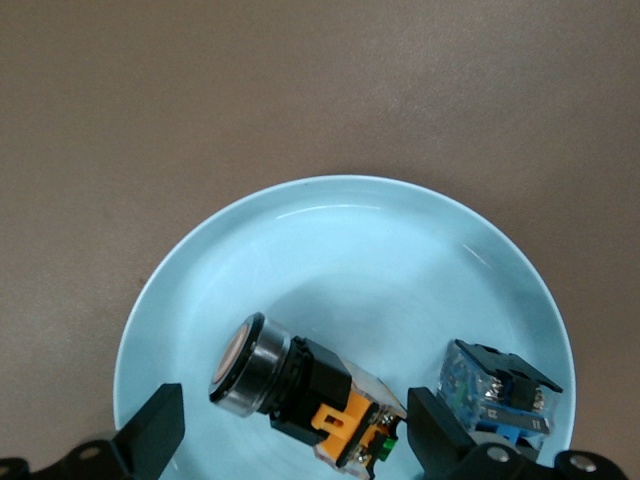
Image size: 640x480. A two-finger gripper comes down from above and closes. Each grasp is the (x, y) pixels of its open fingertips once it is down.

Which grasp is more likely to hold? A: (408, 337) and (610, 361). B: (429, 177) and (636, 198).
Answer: A

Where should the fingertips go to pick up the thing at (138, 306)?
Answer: [[436, 255], [457, 172]]

